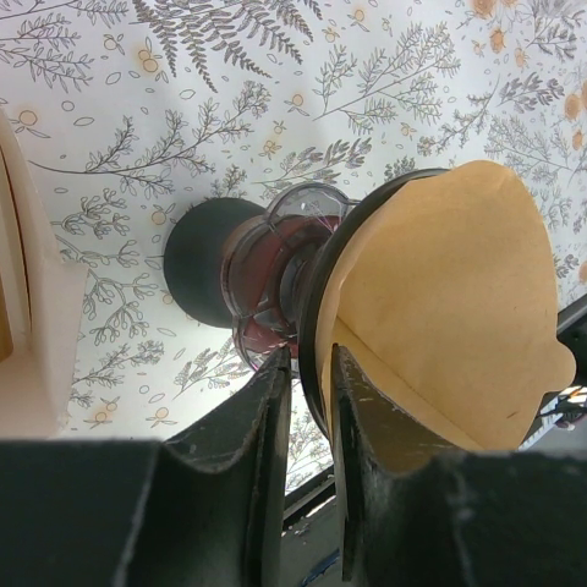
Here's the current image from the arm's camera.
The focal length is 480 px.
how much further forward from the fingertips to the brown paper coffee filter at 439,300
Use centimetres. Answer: Around 3.1 cm forward.
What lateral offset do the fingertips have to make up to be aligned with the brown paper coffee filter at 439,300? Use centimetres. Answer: Approximately 4.8 cm to the right.
